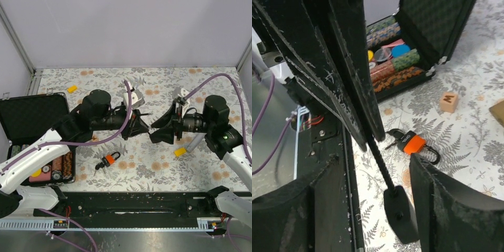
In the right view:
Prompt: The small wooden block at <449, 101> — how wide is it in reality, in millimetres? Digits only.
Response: 36

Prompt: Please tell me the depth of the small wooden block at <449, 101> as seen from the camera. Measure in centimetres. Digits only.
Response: 47.0

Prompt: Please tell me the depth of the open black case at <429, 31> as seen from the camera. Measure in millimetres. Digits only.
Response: 565

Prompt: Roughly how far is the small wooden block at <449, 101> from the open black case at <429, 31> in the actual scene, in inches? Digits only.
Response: 8.2

